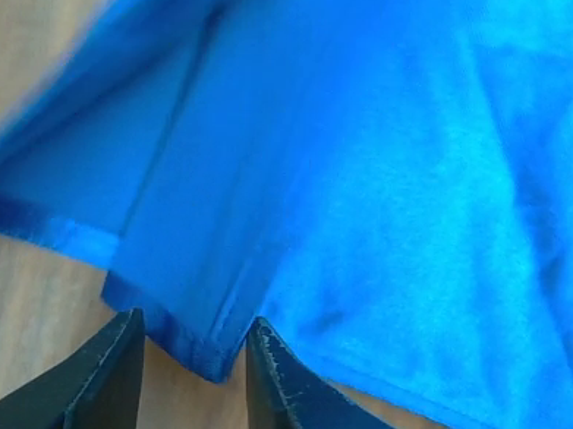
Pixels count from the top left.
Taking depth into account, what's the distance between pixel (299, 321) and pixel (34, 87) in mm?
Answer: 117 mm
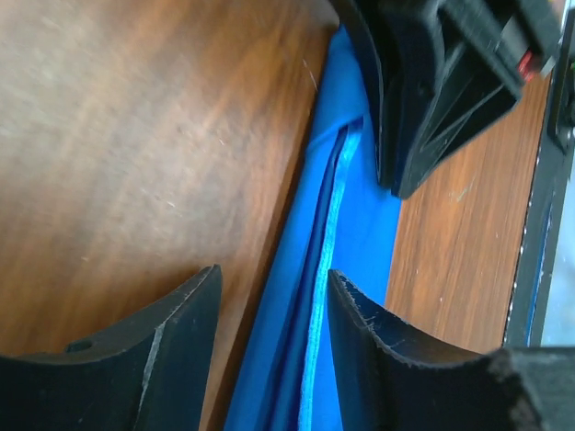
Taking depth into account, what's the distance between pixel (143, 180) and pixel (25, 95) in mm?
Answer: 44 mm
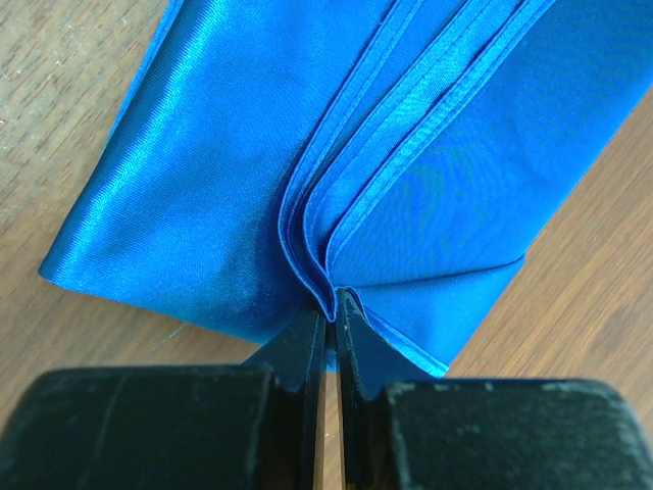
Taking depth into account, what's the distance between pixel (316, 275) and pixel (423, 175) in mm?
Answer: 56 mm
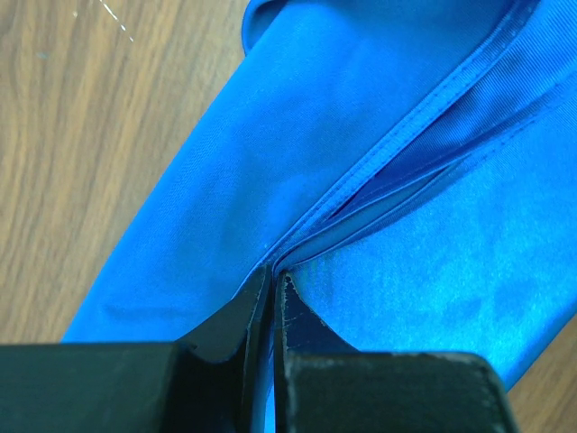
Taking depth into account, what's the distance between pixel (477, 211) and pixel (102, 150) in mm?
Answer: 156 mm
